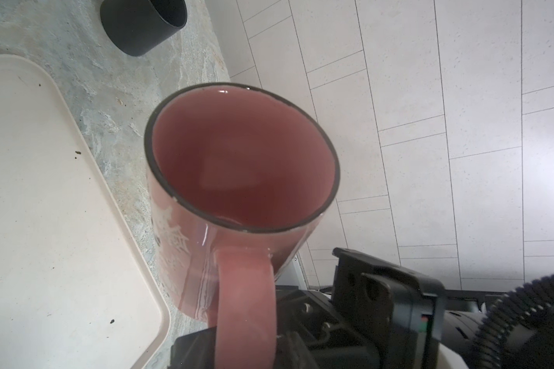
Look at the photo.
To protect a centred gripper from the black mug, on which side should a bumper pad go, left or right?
left

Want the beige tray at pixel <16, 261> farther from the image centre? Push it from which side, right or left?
right

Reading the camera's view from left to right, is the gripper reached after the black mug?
yes

